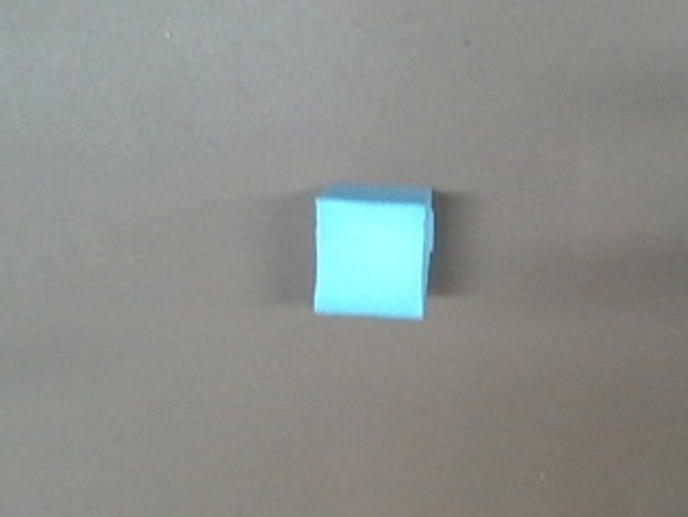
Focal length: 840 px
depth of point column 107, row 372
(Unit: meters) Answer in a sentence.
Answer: Point column 107, row 372 lies at roughly 0.544 m from the camera.
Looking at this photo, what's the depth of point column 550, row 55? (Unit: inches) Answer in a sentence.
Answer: Point column 550, row 55 has a depth from the camera of 18.3 in.
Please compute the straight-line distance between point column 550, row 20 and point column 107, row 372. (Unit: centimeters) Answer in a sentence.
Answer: As the crow flies, point column 550, row 20 to point column 107, row 372 is 34.0 cm.
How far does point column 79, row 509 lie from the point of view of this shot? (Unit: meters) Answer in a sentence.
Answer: The z-distance from the camera to point column 79, row 509 is 0.569 m.
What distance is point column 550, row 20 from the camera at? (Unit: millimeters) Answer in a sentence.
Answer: The range from the camera to point column 550, row 20 is 462 mm.
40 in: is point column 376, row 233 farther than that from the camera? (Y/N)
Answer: N
